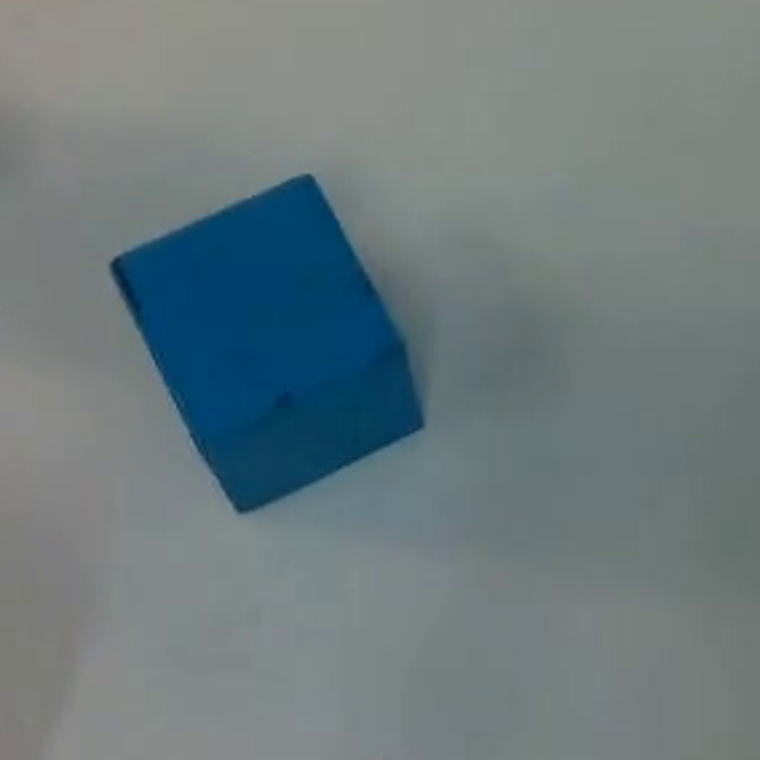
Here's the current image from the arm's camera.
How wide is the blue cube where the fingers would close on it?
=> 4.7 centimeters
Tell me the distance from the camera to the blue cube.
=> 34.8 centimeters
